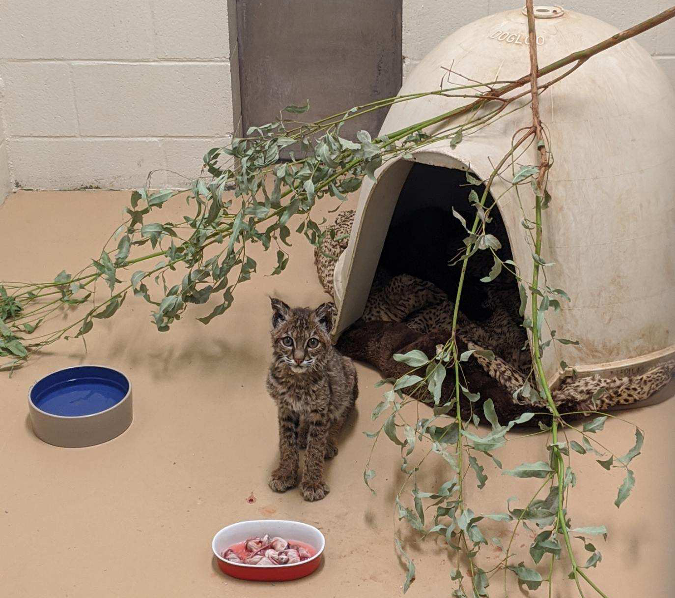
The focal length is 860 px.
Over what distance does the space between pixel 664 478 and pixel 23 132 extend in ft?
10.9

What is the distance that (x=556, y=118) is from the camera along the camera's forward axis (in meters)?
2.54

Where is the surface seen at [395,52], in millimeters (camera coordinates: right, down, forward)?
(293, -1252, 4383)

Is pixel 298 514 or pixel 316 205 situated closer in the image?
pixel 298 514

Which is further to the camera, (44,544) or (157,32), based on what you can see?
(157,32)

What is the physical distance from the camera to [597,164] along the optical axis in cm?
254

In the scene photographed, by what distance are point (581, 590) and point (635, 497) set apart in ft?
1.46

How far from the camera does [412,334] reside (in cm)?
304

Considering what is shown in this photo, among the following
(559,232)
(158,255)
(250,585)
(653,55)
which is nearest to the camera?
(250,585)

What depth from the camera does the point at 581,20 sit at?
2752mm

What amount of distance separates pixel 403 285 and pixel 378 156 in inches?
35.3

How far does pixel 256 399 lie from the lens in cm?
290

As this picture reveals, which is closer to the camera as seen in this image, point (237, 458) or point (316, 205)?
point (237, 458)

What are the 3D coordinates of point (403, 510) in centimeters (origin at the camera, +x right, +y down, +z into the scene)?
(16, 53, 217)

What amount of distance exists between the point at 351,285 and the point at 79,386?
97 cm

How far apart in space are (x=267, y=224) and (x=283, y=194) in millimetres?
932

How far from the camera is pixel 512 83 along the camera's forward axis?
2.48 m

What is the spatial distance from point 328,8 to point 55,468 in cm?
272

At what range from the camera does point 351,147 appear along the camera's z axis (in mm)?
2463

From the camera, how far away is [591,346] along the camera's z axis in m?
2.65

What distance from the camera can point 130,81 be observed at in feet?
13.6

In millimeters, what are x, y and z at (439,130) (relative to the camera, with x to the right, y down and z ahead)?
(313, -515, 2633)

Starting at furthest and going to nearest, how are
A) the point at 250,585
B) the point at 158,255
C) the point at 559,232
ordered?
the point at 158,255 → the point at 559,232 → the point at 250,585
